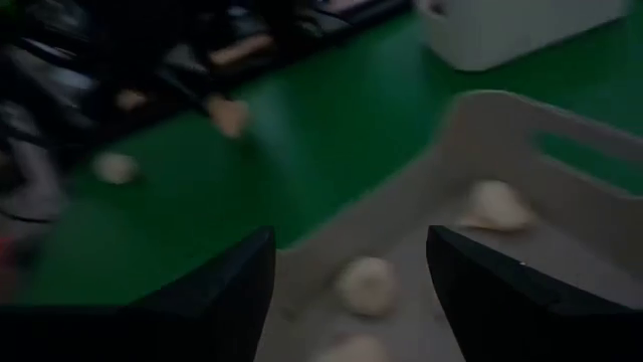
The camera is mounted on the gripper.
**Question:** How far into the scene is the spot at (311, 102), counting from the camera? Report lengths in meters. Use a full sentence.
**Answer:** In this image, the depth of the spot at (311, 102) is roughly 0.389 metres.

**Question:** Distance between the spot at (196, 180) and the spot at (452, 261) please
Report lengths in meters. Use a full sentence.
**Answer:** The actual distance between the spot at (196, 180) and the spot at (452, 261) is close to 0.314 metres.

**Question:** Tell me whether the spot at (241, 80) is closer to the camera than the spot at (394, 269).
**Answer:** no

